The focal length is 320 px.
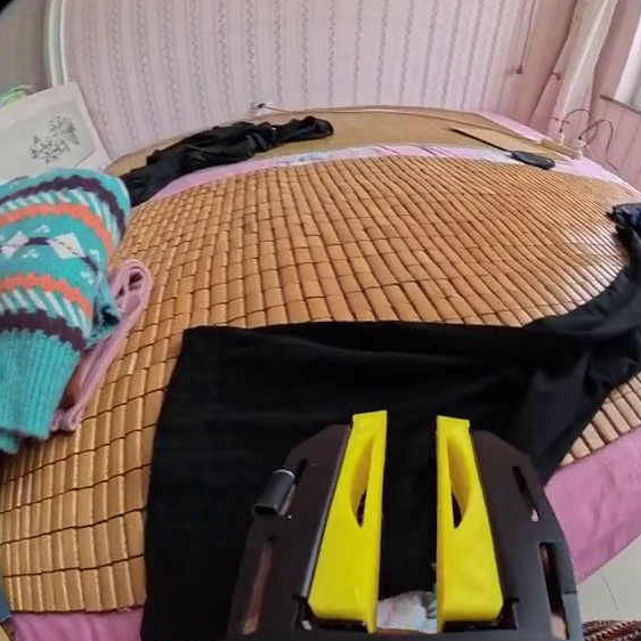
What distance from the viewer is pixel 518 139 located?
132.0 cm

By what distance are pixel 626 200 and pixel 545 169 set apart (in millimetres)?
362

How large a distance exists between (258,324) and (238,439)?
0.541 ft

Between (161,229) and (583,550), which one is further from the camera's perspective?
(161,229)

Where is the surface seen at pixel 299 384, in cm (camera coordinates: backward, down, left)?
(-33.5, 6.5, 2.3)

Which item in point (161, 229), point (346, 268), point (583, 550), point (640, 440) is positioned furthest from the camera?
point (161, 229)

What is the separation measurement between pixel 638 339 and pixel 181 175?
126.2 cm

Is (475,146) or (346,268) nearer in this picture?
(346,268)

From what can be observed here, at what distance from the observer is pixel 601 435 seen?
0.246m

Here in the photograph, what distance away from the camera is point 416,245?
21.42 inches

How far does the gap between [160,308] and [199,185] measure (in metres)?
0.569

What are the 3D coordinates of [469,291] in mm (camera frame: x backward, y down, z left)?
(-443, -51, -213)

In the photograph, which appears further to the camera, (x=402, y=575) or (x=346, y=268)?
(x=346, y=268)

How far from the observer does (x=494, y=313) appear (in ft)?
1.328

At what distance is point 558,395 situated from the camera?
271 millimetres

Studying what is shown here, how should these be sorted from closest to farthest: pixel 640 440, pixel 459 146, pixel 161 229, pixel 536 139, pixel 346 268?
pixel 640 440 < pixel 346 268 < pixel 161 229 < pixel 459 146 < pixel 536 139

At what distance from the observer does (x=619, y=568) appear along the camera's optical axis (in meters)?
0.440

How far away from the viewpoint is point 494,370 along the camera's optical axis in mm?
312

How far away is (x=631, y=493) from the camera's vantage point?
19.3 cm

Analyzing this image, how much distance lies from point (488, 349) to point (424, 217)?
38.8 centimetres

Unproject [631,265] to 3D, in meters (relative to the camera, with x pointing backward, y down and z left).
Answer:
(-0.487, -0.178, -0.644)

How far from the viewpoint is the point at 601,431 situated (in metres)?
0.249

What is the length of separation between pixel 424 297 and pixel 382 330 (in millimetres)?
112
